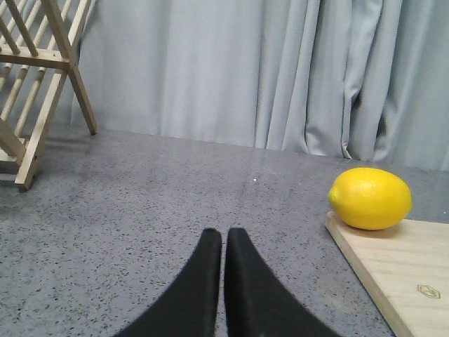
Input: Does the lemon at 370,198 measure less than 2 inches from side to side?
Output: Nope.
